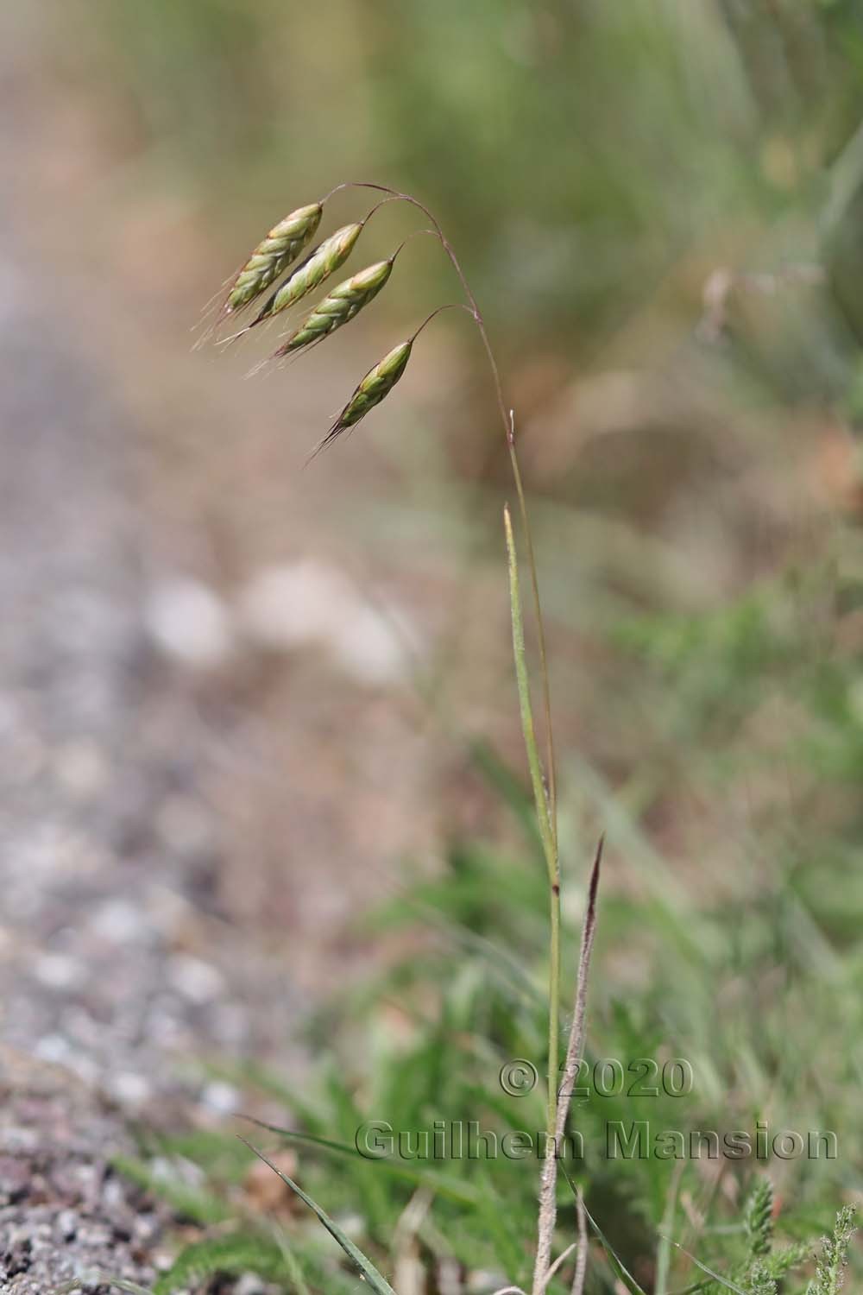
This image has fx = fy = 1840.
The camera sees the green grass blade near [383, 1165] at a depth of twenty-six centimetres.
